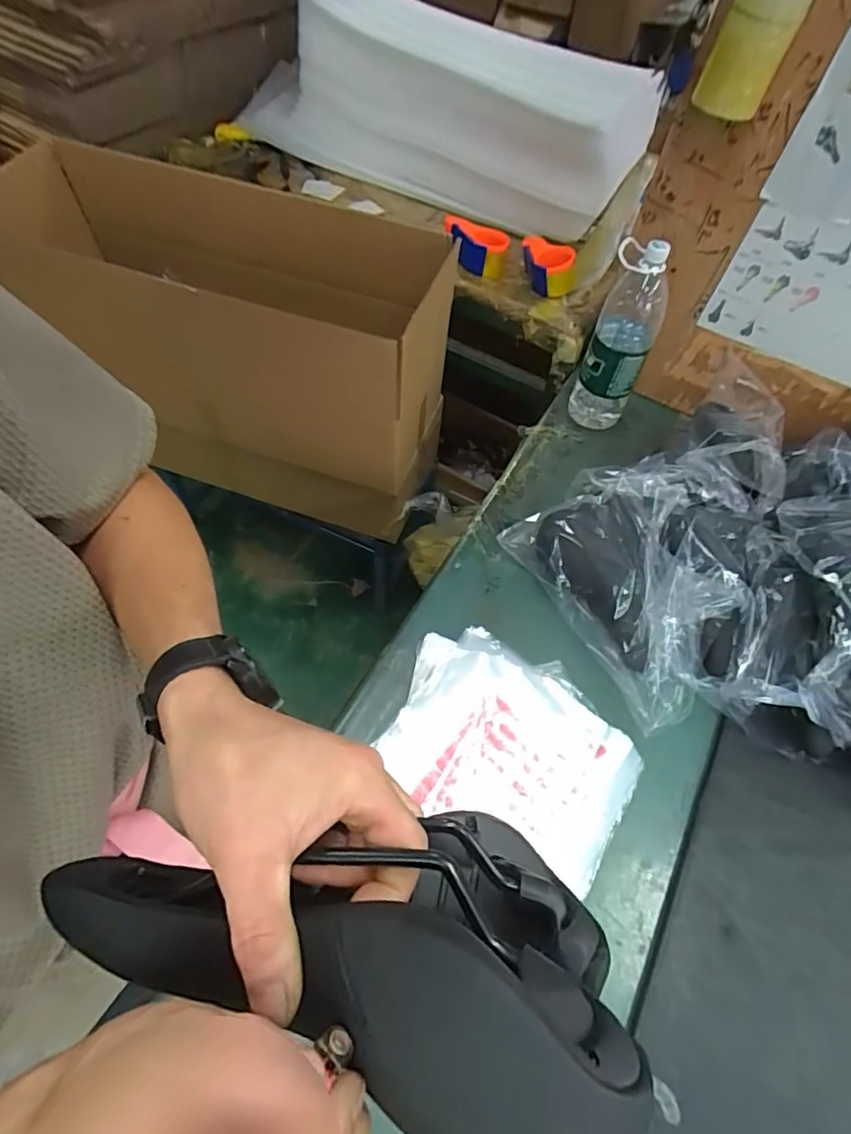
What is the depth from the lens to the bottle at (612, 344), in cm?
94.9
